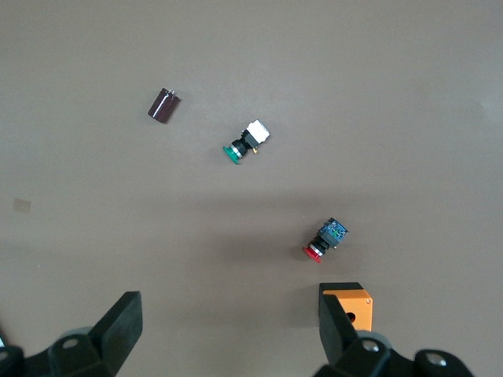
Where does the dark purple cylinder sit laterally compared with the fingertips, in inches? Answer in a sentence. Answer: For the fingers to line up with the dark purple cylinder, the hand should shift 5 inches to the left.
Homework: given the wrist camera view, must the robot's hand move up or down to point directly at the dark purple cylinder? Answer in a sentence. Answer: To aim directly at the dark purple cylinder, the end effector must shift, in its own camera frame, up.
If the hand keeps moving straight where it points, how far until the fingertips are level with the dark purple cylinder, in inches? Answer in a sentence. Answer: The gripper's remaining advance to be level with the dark purple cylinder is 14 inches.
